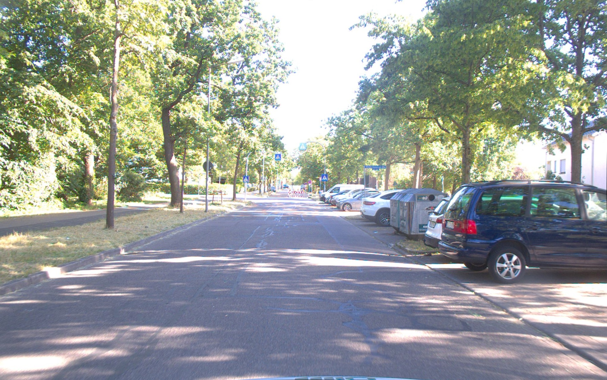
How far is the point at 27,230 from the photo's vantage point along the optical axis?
16.1m

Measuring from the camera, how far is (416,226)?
15.9 meters

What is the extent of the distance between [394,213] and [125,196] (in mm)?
28576

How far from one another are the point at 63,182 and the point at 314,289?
78.2ft

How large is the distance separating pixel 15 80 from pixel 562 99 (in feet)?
63.6

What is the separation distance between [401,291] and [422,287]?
0.59 meters

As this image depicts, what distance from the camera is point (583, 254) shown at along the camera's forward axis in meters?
8.97

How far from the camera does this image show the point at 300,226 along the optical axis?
70.7ft

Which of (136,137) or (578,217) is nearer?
(578,217)

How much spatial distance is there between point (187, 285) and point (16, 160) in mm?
18159

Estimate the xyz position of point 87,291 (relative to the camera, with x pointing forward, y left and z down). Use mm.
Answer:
(8153, 3536, 1587)

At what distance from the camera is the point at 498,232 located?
898 cm

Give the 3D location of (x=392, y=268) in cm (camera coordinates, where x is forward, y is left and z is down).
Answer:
(1035, -171, 156)

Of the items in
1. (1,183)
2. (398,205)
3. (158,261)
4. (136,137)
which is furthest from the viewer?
(136,137)

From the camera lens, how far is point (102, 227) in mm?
17458

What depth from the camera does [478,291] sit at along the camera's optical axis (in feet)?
27.3

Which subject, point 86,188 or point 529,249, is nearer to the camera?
point 529,249

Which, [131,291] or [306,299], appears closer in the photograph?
[306,299]

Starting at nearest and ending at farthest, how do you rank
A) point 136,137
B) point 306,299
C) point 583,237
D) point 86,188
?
point 306,299
point 583,237
point 86,188
point 136,137

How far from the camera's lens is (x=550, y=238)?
8974 millimetres

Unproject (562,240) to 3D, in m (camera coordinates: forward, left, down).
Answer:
(8.98, -4.46, 0.90)

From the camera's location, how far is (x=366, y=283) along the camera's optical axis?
853 centimetres

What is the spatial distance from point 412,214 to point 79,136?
61.5 feet
